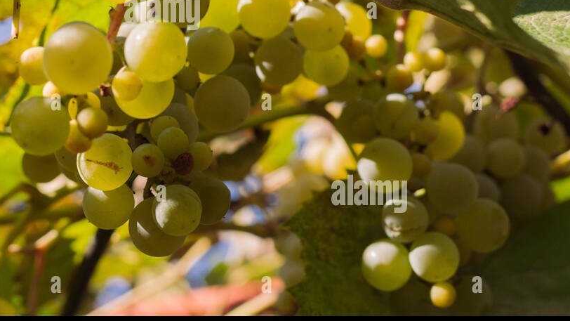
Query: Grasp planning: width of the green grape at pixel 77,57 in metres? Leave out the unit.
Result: 0.015
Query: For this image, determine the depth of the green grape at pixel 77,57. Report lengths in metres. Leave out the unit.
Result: 0.180
